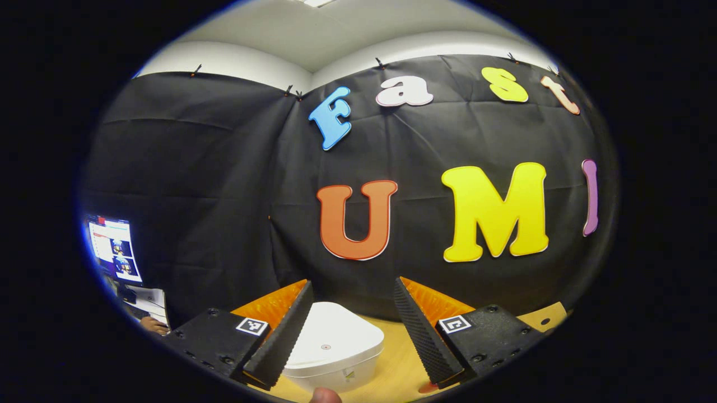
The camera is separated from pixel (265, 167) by 76 centimetres.
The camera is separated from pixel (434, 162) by 49 centimetres.
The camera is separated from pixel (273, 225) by 75 centimetres.
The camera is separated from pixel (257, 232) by 72 centimetres.
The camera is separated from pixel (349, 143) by 65 centimetres.
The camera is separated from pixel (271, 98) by 77 centimetres.
